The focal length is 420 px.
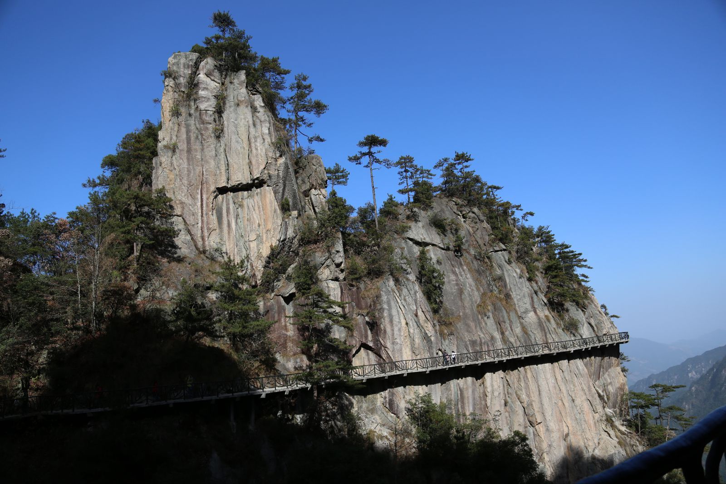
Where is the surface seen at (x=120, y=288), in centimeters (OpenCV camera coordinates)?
(-1455, 281, 2545)

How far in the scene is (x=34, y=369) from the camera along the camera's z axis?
72.1 ft

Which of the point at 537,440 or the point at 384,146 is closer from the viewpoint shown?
the point at 537,440

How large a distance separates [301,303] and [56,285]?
14.5m

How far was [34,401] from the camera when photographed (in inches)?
775

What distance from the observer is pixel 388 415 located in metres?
29.3

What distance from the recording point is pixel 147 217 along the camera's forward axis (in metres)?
30.6

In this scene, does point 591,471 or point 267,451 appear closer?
point 267,451

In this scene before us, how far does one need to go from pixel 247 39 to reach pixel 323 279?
2434 centimetres

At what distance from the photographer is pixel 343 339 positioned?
1173 inches

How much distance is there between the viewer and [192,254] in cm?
3131

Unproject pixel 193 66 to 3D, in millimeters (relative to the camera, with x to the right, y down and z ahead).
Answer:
(-14797, -15373, 37062)

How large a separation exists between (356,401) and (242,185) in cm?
1881

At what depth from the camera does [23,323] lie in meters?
22.9

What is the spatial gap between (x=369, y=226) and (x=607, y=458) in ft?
99.2

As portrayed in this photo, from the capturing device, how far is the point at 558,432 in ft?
123

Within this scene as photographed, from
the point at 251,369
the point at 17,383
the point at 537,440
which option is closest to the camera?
the point at 17,383

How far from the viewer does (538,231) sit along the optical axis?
62094 millimetres

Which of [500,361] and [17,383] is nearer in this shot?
[17,383]

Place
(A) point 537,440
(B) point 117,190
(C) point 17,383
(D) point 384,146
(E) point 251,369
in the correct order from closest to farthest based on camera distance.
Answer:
(C) point 17,383 < (E) point 251,369 < (B) point 117,190 < (A) point 537,440 < (D) point 384,146

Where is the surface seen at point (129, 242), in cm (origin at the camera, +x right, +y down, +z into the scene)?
(-1613, 3, 2919)

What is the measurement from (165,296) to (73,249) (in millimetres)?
6120

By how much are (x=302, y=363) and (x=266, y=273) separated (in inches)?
284
